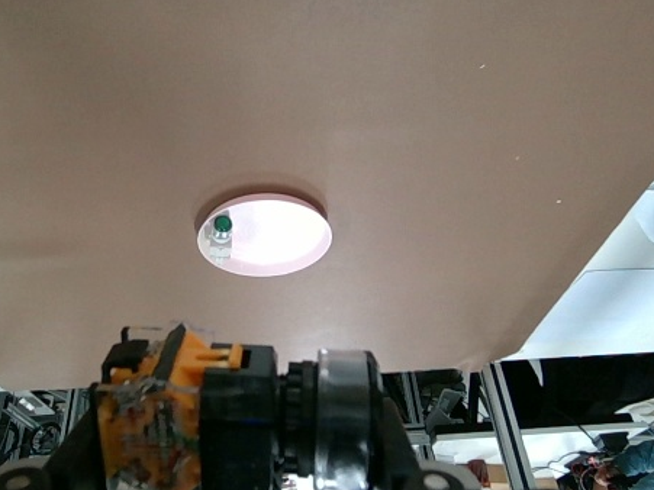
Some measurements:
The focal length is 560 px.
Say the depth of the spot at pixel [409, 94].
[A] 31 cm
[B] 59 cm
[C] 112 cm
[B] 59 cm
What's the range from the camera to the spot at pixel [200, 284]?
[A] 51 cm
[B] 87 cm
[B] 87 cm
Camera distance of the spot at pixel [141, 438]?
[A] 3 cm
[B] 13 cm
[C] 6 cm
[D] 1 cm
[B] 13 cm
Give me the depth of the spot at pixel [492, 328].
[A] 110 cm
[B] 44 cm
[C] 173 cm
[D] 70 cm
[A] 110 cm
